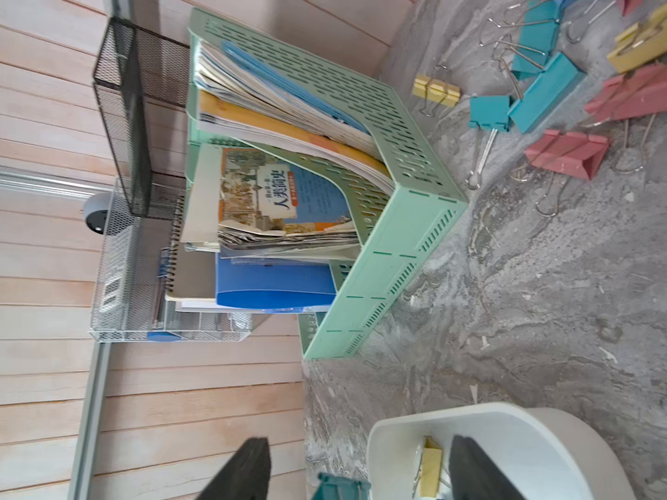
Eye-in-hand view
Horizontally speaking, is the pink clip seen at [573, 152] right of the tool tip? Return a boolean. True
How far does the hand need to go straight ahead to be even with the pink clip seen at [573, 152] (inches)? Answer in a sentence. The fingertips would draw even with the pink clip seen at [573, 152] after a forward move of 7.0 inches.
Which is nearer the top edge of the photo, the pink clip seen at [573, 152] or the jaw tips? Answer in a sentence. The pink clip seen at [573, 152] is nearer the top of the photo than the jaw tips.
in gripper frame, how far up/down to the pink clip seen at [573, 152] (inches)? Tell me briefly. Go 2.4 inches up.
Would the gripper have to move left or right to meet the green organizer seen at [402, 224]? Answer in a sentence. The green organizer seen at [402, 224] lies to the gripper's right.
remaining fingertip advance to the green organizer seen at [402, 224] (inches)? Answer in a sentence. In the pointing direction, the distance still to close between the jaws and the green organizer seen at [402, 224] is 9.9 inches.
